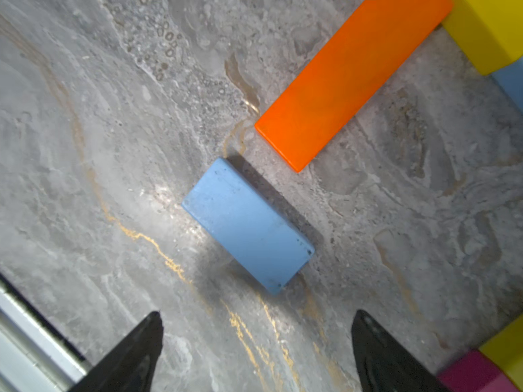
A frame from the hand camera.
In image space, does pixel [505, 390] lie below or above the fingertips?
Below.

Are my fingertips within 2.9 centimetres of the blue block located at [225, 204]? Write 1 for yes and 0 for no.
0

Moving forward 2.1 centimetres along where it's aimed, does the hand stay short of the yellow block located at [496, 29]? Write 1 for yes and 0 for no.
1

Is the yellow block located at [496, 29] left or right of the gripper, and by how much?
Right: 9.5 centimetres.

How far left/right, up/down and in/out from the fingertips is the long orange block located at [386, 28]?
Right: 5.2 centimetres, up: 10.5 centimetres and forward: 5.2 centimetres.

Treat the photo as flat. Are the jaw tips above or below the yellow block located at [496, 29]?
Below.

